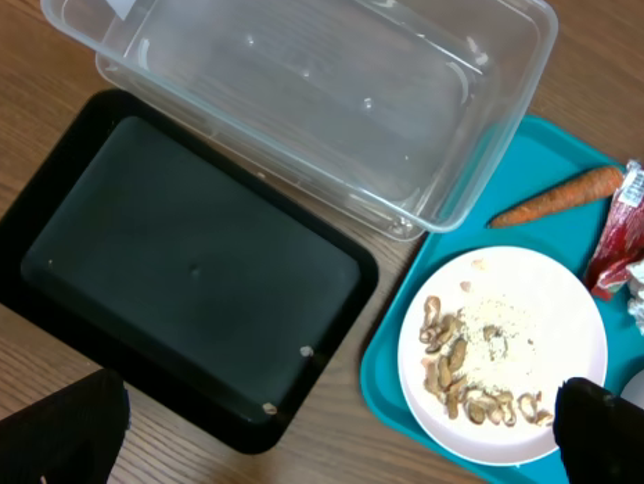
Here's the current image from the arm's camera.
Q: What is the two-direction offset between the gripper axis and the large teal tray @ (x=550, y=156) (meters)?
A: Right: 0.19 m, down: 0.05 m
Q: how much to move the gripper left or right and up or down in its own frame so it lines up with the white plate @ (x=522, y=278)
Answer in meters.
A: Right: 0.16 m, down: 0.14 m
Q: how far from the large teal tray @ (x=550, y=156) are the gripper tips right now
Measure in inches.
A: Roughly 15 in
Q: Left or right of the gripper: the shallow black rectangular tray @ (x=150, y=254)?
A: Left
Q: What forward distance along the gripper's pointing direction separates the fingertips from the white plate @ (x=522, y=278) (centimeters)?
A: Roughly 27 cm
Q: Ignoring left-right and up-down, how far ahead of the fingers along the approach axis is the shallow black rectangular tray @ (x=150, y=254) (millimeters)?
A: Roughly 263 mm
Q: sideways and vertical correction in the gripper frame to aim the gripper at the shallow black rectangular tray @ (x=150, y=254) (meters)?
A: Left: 0.16 m, down: 0.11 m
